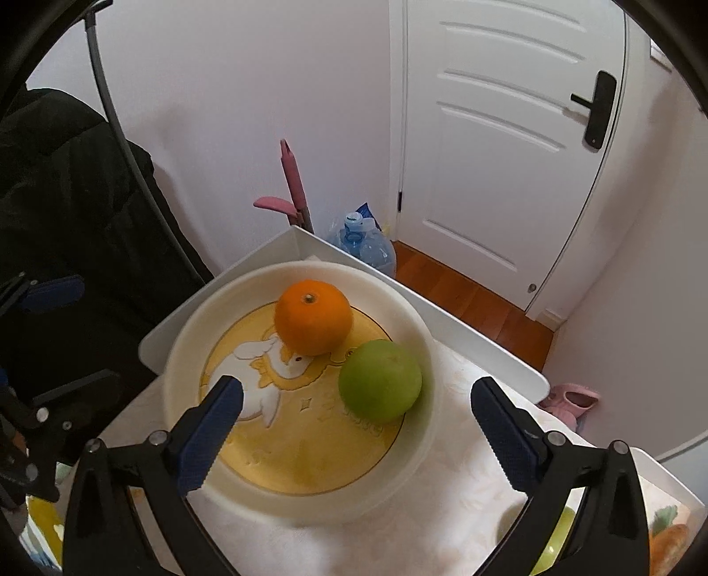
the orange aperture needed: 5.7 centimetres
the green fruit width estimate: 4.9 centimetres
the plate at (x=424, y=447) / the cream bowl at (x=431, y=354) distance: 6.2 centimetres
